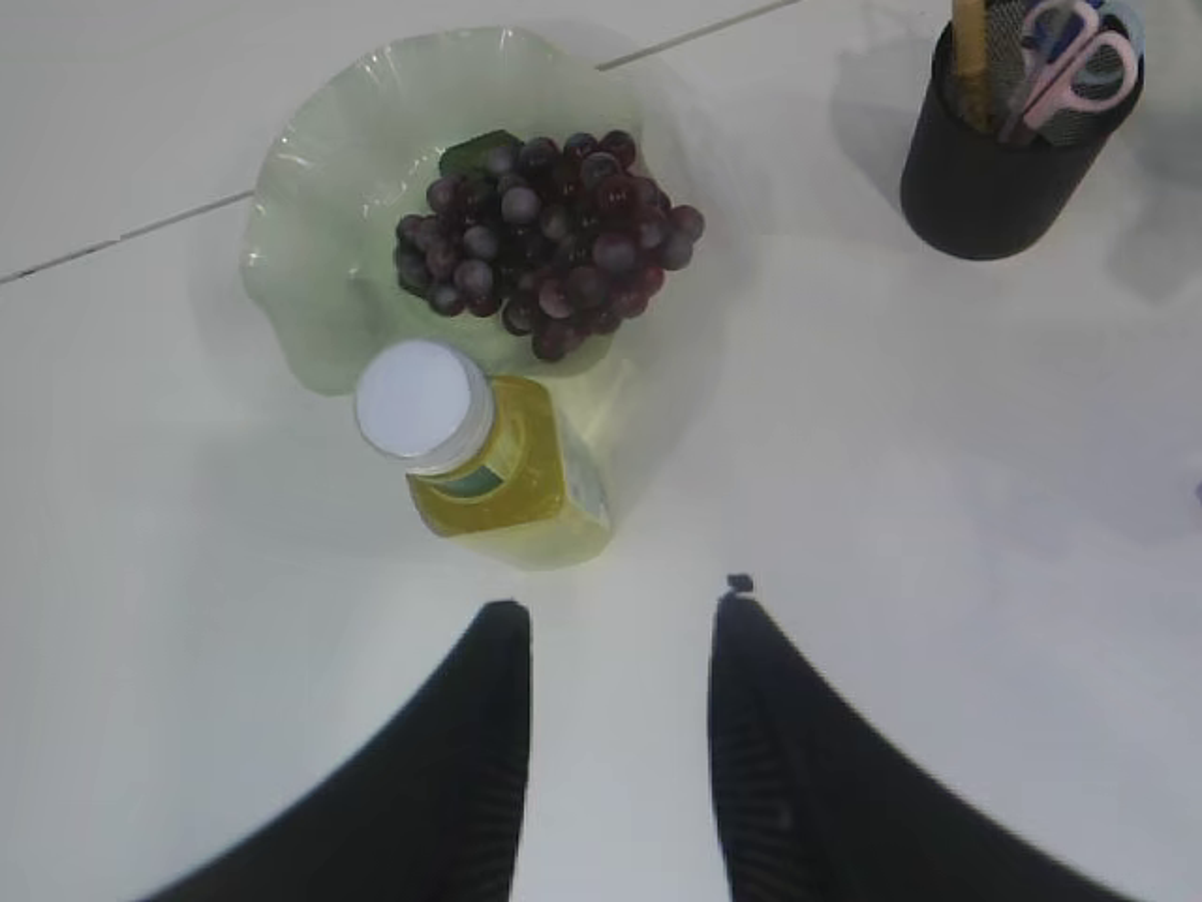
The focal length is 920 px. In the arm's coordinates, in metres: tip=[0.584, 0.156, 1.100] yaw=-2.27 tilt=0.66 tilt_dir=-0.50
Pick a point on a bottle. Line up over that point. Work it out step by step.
Bottle: at (502, 478)
Where the gripper would land: (720, 686)
Offset right in the image: about -0.070 m
Offset up in the image: about 0.071 m
Image right, in the arm's axes = (cos(yaw), sin(yaw)) = (cos(-2.27), sin(-2.27)) = (-0.644, -0.765)
Image up, in the arm's axes = (-sin(yaw), cos(yaw)) = (0.765, -0.644)
Move = offset right * image right + offset up * image up = -0.070 * (-0.644, -0.765) + 0.071 * (0.765, -0.644) = (0.099, 0.008) m
New position = tip + move = (0.584, 0.156) + (0.099, 0.008) = (0.683, 0.164) m
Distance to move = sqrt(0.099^2 + 0.008^2) = 0.099 m
Lined up before moving (within 0.02 m)? 0.099 >= 0.02, so no
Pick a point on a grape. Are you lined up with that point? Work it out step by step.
Grape: at (615, 254)
Where the gripper would land: (720, 686)
Offset right in the image: about -0.037 m
Offset up in the image: about 0.179 m
Image right, in the arm's axes = (cos(yaw), sin(yaw)) = (cos(-2.27), sin(-2.27)) = (-0.644, -0.765)
Image up, in the arm's axes = (-sin(yaw), cos(yaw)) = (0.765, -0.644)
Move = offset right * image right + offset up * image up = -0.037 * (-0.644, -0.765) + 0.179 * (0.765, -0.644) = (0.161, -0.087) m
New position = tip + move = (0.584, 0.156) + (0.161, -0.087) = (0.745, 0.069) m
Distance to move = sqrt(0.161^2 + (-0.087)^2) = 0.183 m
Lined up (within 0.02 m)? 0.183 >= 0.02, so no
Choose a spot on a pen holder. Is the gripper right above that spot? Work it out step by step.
Pen holder: at (983, 198)
Where the gripper would land: (720, 686)
Offset right in the image: about 0.126 m
Offset up in the image: about 0.213 m
Image right, in the arm's axes = (cos(yaw), sin(yaw)) = (cos(-2.27), sin(-2.27)) = (-0.644, -0.765)
Image up, in the arm's axes = (-sin(yaw), cos(yaw)) = (0.765, -0.644)
Move = offset right * image right + offset up * image up = 0.126 * (-0.644, -0.765) + 0.213 * (0.765, -0.644) = (0.082, -0.234) m
New position = tip + move = (0.584, 0.156) + (0.082, -0.234) = (0.666, -0.078) m
Distance to move = sqrt(0.082^2 + (-0.234)^2) = 0.248 m
Lined up (within 0.02 m)? 0.248 >= 0.02, so no
